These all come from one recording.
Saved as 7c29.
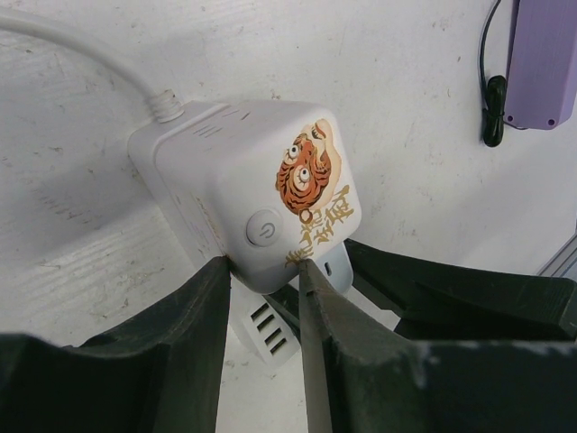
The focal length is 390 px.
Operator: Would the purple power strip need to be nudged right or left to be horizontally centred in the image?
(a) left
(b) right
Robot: (a) left
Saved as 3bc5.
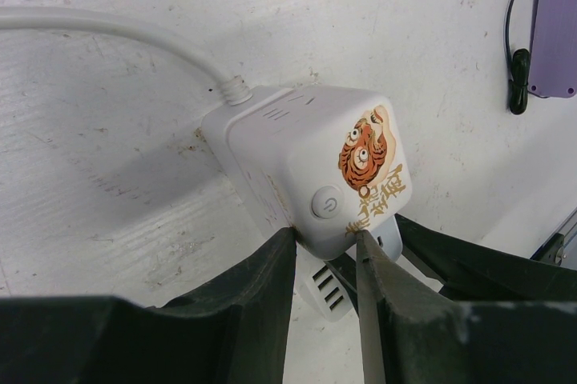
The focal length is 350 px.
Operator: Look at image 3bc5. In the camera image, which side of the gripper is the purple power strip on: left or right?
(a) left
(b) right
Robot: (b) right
